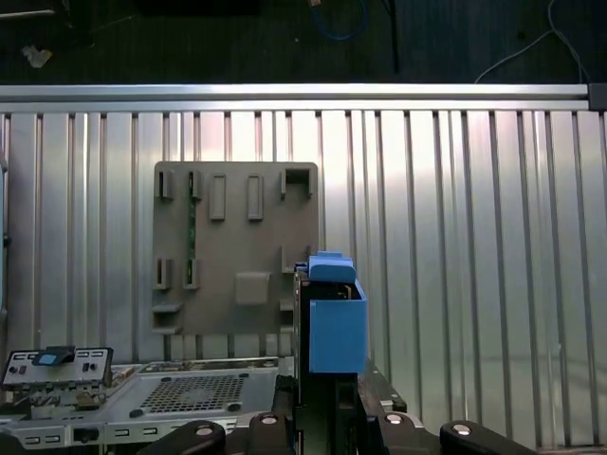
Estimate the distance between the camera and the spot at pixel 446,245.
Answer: around 49.5 cm
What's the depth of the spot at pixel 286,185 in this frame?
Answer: around 47.8 cm
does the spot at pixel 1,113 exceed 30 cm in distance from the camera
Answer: yes
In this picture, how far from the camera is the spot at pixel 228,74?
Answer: around 130.2 cm
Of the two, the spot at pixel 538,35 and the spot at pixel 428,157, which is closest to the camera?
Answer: the spot at pixel 428,157
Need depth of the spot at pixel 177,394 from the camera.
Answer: around 34.9 cm
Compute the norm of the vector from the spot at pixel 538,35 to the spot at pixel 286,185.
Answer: around 144.0 cm
